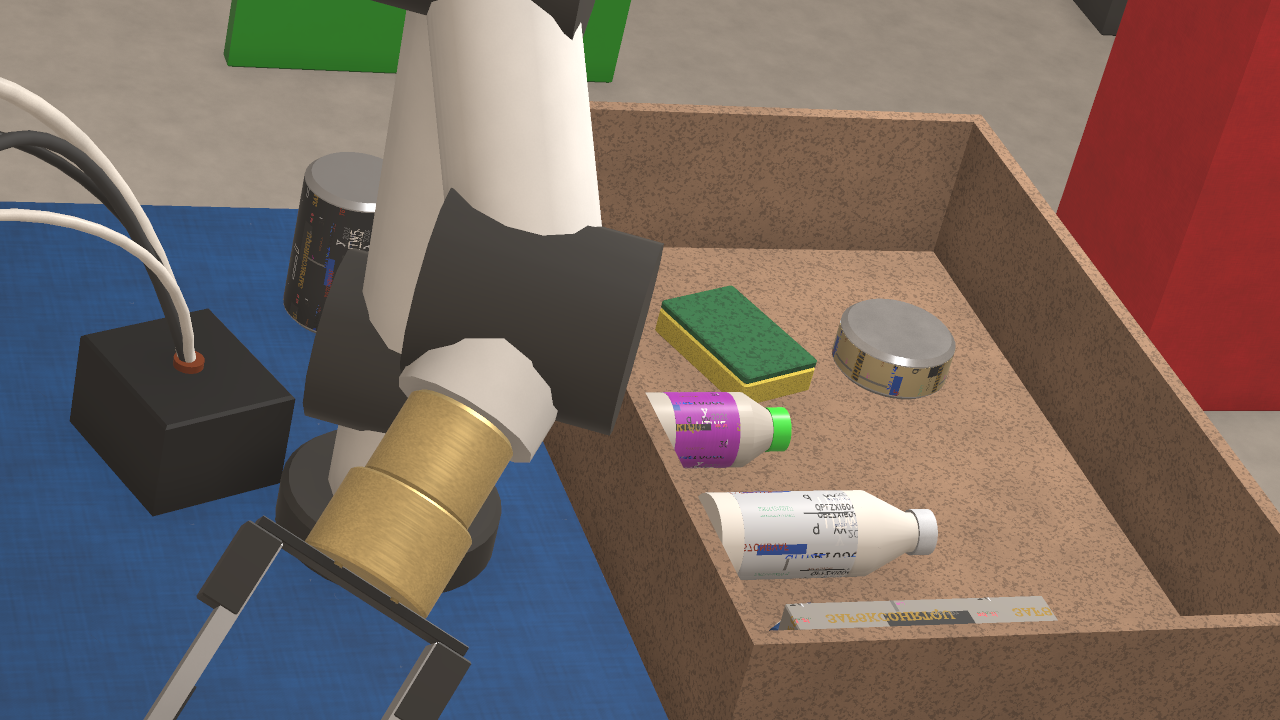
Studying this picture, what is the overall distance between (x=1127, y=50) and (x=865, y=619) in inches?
93.83

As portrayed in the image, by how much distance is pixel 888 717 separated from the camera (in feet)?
5.581

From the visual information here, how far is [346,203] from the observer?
1.955 m

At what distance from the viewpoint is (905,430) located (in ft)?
6.776

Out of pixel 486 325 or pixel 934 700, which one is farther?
pixel 934 700

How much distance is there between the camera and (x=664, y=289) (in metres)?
2.154

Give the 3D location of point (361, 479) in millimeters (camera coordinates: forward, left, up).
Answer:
(1490, 141, -61)

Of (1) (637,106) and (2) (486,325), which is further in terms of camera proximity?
(1) (637,106)

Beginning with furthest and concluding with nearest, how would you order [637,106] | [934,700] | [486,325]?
[637,106] > [934,700] > [486,325]

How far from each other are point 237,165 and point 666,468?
7.779 ft

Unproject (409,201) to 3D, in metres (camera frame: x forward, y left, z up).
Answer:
(1.650, 0.129, 0.089)

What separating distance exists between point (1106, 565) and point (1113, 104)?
6.935 feet

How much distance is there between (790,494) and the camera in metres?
1.872

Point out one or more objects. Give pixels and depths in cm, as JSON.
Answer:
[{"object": "sponge", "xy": [735, 344], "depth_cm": 206.1}]

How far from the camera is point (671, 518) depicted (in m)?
1.749

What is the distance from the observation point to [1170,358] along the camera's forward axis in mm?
3955

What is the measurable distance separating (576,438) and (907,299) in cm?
40.7

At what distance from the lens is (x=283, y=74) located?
427.4cm
